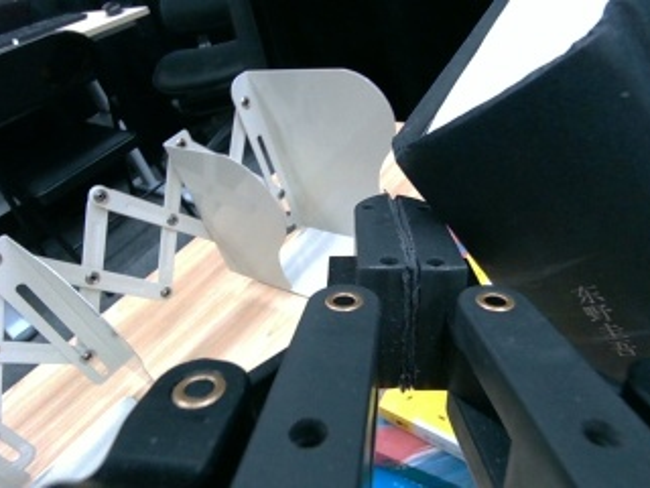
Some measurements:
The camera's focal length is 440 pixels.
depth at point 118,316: 1.5 feet.
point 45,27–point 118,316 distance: 5.0 feet.
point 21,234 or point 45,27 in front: Point 45,27.
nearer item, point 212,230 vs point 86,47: Point 212,230.
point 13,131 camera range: 5.3 feet.
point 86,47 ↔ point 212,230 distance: 4.6 feet.
